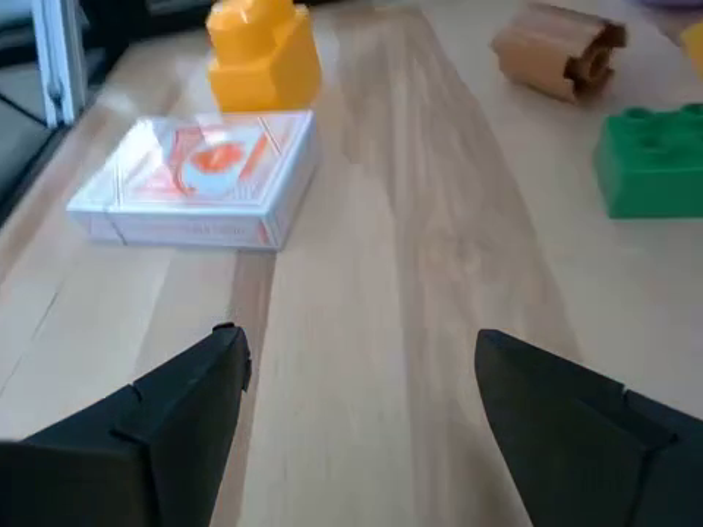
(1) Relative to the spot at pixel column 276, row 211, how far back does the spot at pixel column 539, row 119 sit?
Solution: 3.6 centimeters
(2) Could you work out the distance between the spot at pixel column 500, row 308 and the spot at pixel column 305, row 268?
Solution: 6.6 centimeters
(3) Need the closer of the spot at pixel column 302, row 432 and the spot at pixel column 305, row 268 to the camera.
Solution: the spot at pixel column 302, row 432
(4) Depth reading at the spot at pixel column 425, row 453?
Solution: 12.1 centimeters
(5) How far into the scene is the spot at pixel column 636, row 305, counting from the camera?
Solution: 14.1 centimeters
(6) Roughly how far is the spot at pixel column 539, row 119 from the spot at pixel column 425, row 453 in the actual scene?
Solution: 15.1 centimeters
